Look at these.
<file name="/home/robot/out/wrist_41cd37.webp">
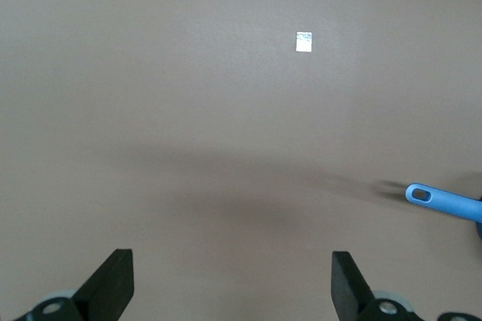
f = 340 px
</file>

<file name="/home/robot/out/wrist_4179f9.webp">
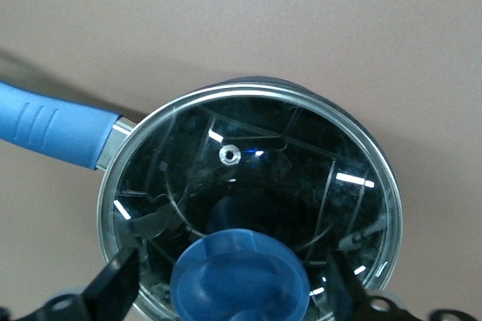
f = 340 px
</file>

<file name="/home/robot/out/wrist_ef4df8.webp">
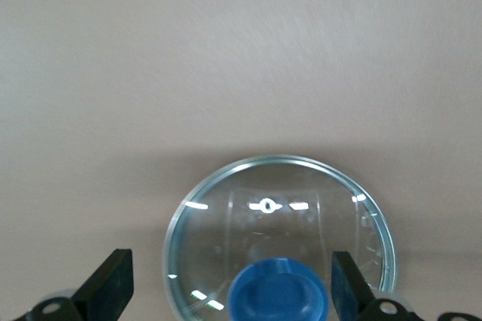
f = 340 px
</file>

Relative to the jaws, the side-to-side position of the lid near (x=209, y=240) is 2.3 cm to the left.
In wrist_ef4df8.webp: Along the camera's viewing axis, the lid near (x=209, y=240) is 25.0 cm out.
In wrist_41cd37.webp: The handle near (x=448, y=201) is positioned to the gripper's right.
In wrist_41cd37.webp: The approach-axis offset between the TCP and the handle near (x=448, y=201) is 31.2 cm.
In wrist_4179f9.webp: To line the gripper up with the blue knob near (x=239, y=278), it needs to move 0.3 cm to the right.
